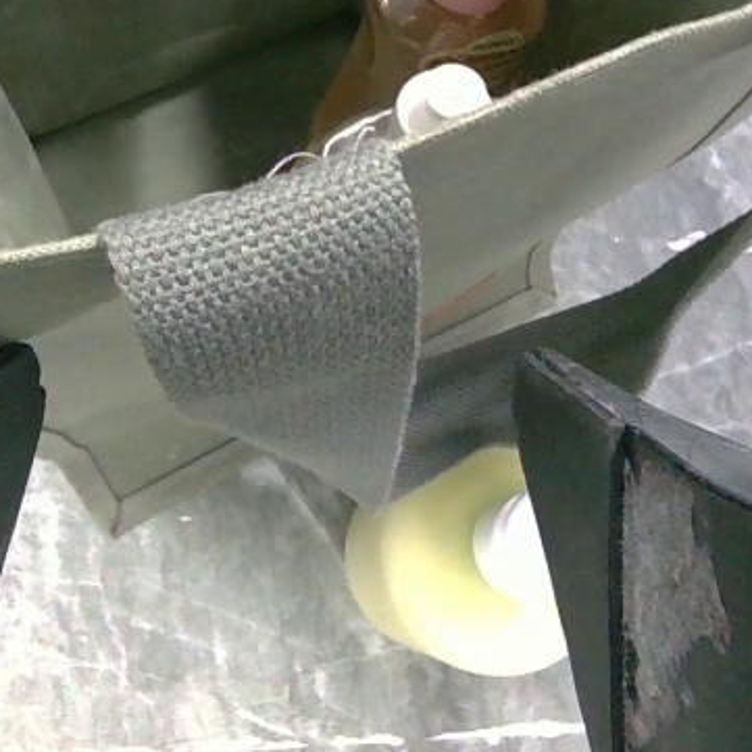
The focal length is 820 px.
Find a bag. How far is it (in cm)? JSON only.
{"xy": [44, 28], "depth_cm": 35.3}
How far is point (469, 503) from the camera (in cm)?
25.6
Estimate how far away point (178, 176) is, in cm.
42.3
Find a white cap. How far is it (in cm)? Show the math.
Position in the image: (442, 92)
Edges: (395, 115), (480, 77)
Size in pixels = √((480 - 395)² + (115 - 77)²) = 93 px
Real size ≈ 2.7 cm
Distance from the camera = focal length × real size / size in pixels = 820 × 2.7 / 93 = 23.8 cm
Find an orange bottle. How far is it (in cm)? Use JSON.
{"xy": [455, 3], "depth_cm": 26.2}
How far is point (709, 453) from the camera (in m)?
0.094
